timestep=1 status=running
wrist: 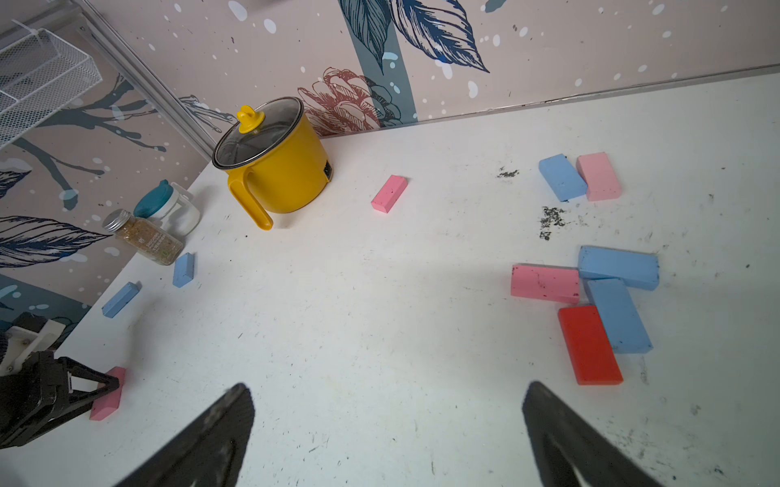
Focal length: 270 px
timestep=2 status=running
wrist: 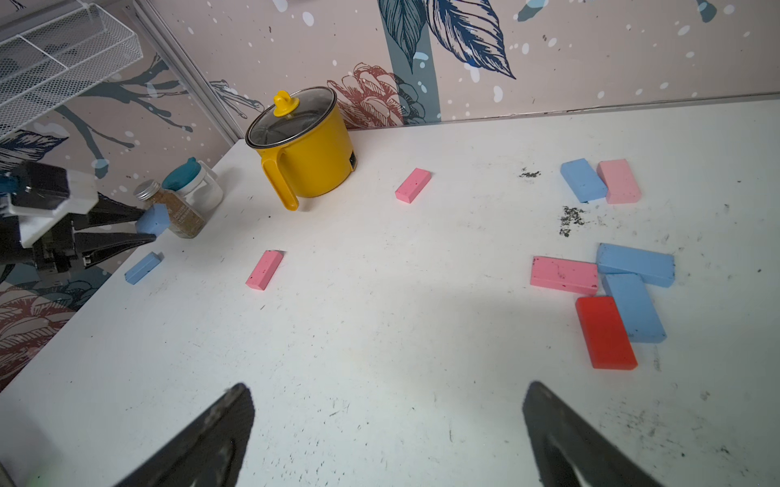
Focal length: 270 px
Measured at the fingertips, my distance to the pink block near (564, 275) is 27.3 centimetres.
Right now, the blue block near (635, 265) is 31.2 centimetres from the gripper tips.
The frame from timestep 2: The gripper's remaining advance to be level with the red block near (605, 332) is 13.0 centimetres.
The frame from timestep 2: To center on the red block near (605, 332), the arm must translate right.
